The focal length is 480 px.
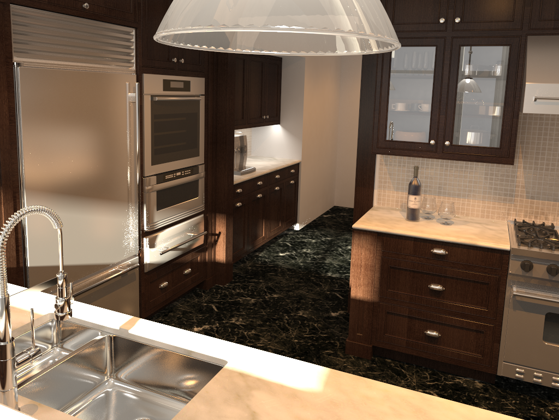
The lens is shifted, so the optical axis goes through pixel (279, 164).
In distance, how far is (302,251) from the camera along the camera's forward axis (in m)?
5.35

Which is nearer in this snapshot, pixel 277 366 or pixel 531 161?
pixel 277 366

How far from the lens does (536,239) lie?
2.94m

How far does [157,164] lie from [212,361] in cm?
211

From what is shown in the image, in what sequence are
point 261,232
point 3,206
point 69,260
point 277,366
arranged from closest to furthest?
point 277,366 → point 3,206 → point 69,260 → point 261,232

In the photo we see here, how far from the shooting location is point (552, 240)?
2.88 metres

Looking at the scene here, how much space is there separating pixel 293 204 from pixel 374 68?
2.78 m

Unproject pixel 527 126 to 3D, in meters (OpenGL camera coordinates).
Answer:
(1.66, 0.26, -3.23)

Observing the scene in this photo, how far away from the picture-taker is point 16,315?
69.4 inches

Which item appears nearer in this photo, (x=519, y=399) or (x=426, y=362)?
(x=519, y=399)

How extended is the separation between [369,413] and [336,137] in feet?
20.3

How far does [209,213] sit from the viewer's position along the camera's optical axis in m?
4.18

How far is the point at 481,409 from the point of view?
1316 mm

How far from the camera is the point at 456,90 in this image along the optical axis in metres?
3.10

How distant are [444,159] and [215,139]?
6.33 ft

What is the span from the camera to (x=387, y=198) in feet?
12.0

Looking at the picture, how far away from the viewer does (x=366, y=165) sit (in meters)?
3.70

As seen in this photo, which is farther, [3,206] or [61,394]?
[3,206]

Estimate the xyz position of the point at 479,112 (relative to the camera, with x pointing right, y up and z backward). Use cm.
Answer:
(127, 33, -307)

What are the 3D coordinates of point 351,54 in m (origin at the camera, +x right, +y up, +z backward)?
(0.11, 0.17, -0.74)

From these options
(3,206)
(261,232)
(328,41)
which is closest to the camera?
(328,41)

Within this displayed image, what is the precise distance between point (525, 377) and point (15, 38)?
3370 millimetres

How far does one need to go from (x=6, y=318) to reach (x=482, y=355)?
2.71 metres
